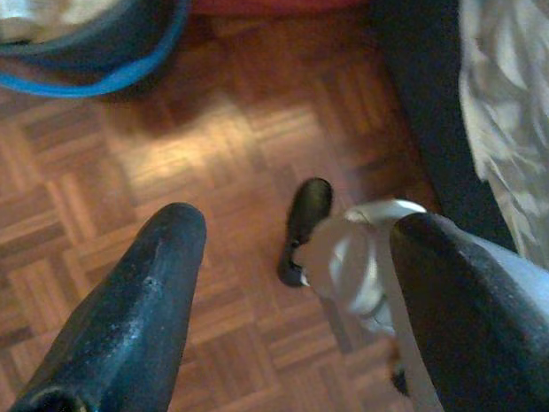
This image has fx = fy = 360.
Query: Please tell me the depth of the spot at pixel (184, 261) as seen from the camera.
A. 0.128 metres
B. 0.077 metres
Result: B
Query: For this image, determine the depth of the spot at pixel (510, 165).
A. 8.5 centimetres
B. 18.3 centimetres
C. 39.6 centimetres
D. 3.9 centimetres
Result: C
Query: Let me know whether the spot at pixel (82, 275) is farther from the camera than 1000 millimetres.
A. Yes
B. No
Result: B
